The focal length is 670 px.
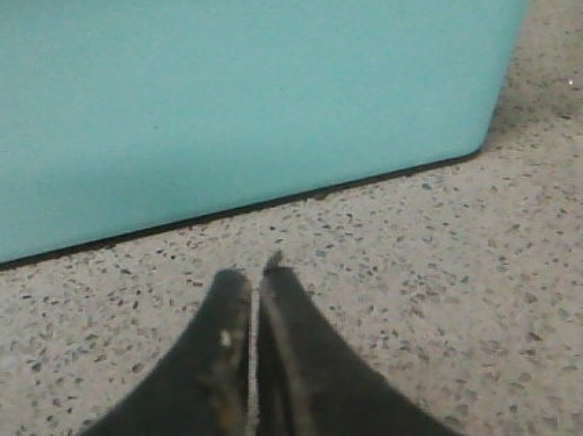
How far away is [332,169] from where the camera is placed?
208mm

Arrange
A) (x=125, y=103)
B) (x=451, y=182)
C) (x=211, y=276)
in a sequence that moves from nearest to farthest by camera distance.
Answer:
(x=125, y=103) < (x=211, y=276) < (x=451, y=182)

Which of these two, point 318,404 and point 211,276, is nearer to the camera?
point 318,404

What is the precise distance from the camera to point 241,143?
0.615 feet

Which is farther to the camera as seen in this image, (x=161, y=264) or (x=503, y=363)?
(x=161, y=264)

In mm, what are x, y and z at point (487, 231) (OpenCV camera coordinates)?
(58, 4, 204)

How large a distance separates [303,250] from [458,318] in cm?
4.6

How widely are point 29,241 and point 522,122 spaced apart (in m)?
0.175

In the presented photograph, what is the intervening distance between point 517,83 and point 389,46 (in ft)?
0.358

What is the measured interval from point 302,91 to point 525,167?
89 mm

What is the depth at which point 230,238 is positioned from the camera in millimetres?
201

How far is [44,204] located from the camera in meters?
0.177

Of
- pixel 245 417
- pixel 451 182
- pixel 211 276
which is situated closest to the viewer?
pixel 245 417

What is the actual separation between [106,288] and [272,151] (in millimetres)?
61

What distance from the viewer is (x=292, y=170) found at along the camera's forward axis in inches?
7.97

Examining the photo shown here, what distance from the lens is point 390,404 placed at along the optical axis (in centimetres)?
7.6

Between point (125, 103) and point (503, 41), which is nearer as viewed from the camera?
point (125, 103)

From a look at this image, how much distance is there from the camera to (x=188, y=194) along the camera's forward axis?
0.194 m

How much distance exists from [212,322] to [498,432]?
9.1 centimetres

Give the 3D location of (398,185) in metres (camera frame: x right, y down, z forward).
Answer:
(0.035, -0.011, 0.220)

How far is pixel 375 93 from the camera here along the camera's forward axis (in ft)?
0.633

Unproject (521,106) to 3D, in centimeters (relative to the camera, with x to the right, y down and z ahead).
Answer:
(8.7, -4.2, 25.8)

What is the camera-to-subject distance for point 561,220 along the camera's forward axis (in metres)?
0.209
